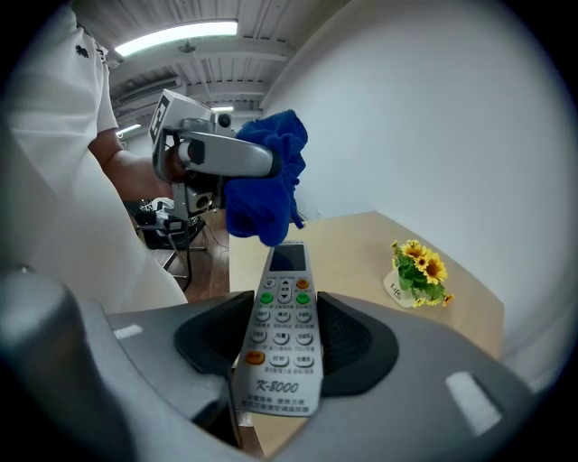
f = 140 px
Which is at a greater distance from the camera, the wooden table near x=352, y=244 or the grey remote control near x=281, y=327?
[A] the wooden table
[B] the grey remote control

A

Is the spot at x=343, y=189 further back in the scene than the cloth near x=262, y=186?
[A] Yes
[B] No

A

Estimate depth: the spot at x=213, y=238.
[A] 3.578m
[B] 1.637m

B

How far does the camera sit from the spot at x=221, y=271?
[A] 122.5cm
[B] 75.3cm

A

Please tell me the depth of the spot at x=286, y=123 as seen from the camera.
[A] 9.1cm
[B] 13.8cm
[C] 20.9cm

A

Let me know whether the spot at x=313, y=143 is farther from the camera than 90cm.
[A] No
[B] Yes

B

